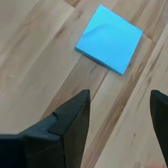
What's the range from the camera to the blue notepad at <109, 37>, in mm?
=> 263
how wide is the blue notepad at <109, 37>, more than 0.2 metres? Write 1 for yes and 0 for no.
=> 0
